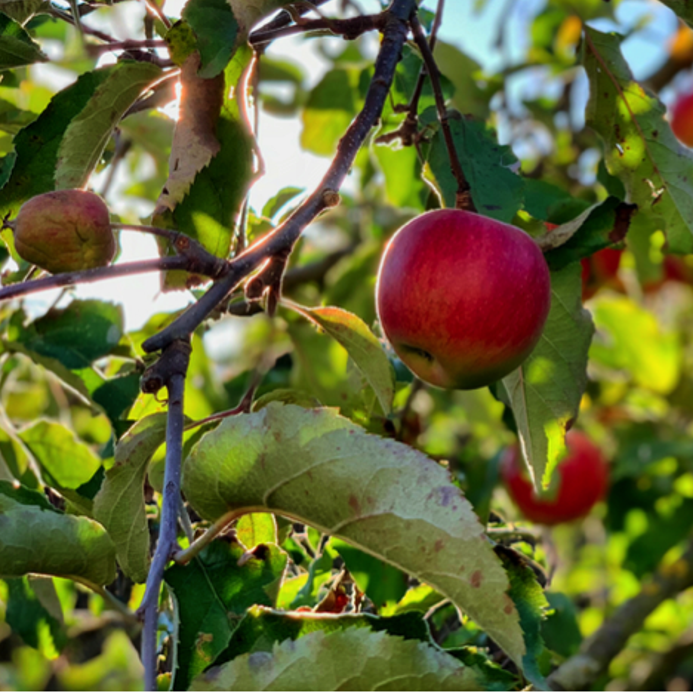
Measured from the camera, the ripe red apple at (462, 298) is 748mm away.
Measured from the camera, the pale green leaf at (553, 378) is 827mm away.
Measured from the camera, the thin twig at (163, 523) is 649mm away.
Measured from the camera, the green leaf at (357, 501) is 660mm away.
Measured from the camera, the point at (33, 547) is 673mm away.
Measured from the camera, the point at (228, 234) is 753mm away.
